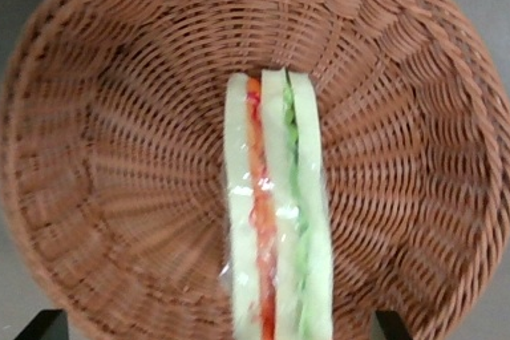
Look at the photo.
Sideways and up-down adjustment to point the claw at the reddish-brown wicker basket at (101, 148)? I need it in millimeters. Left 91 mm, up 27 mm.
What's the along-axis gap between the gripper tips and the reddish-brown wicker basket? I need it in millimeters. About 176 mm.
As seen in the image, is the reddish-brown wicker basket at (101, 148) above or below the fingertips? Above.
